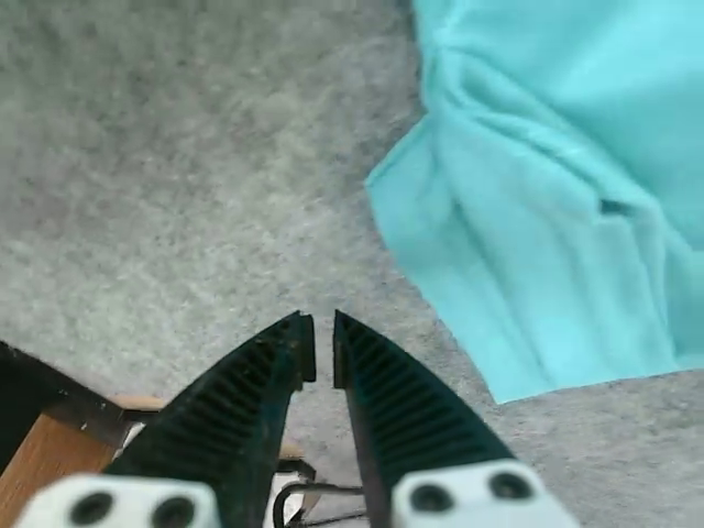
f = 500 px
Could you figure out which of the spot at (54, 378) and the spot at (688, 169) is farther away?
The spot at (54, 378)
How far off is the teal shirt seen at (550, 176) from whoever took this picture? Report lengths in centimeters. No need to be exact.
Approx. 13 cm
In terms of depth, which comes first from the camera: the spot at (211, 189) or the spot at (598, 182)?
The spot at (598, 182)
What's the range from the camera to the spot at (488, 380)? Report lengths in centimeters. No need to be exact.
Approx. 19 cm
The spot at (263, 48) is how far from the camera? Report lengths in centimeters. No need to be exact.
Approx. 12 cm
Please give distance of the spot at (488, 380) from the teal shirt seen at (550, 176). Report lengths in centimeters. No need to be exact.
Approx. 9 cm
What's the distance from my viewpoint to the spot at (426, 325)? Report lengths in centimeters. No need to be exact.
Approx. 18 cm
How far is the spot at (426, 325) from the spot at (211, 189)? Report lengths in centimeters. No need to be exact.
Approx. 9 cm
